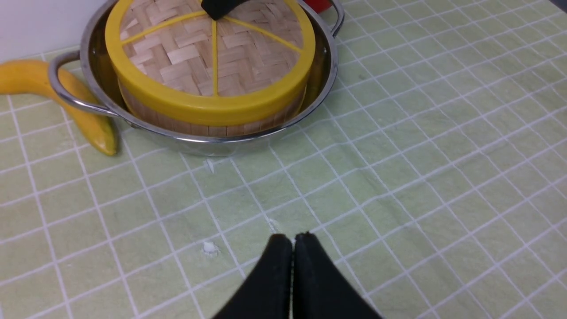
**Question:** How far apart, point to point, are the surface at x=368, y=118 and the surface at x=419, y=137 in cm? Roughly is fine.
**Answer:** 7

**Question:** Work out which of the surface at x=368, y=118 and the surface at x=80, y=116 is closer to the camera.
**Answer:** surface at x=80, y=116

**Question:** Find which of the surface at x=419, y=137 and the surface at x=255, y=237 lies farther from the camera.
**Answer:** surface at x=419, y=137

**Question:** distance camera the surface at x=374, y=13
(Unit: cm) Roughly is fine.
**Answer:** 64

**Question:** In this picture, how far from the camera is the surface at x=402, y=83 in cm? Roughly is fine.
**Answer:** 56

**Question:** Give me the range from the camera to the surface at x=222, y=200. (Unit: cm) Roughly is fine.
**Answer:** 41

